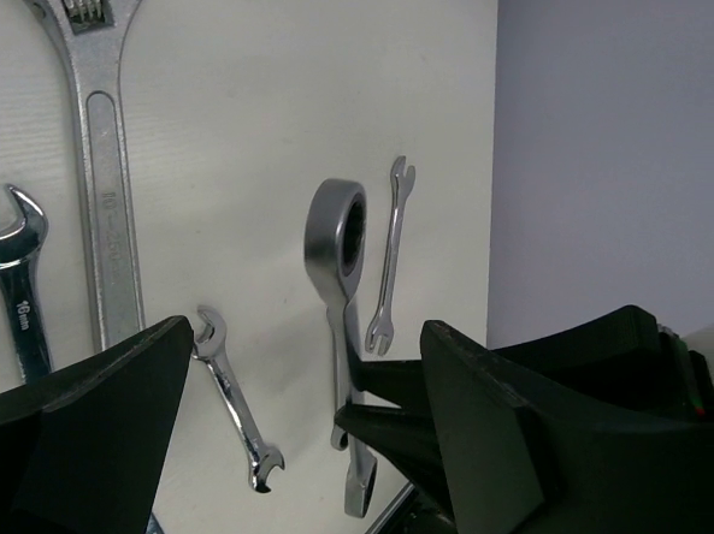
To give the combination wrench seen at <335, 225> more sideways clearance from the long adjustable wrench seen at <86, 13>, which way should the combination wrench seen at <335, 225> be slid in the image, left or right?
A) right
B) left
A)
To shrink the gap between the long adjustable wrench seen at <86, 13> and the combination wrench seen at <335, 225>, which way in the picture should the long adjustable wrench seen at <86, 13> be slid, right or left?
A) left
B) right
B)
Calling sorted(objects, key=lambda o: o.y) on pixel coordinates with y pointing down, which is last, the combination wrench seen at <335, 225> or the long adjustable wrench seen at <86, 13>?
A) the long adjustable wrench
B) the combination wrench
B)
